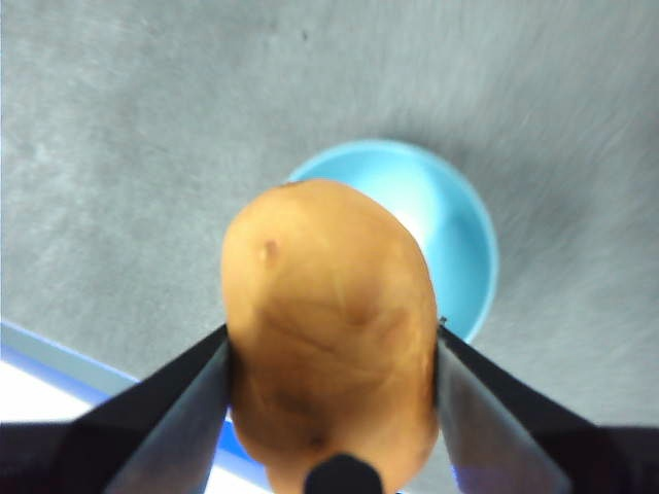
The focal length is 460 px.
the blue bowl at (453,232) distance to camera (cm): 25
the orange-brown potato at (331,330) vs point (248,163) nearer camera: orange-brown potato at (331,330)
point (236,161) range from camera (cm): 31
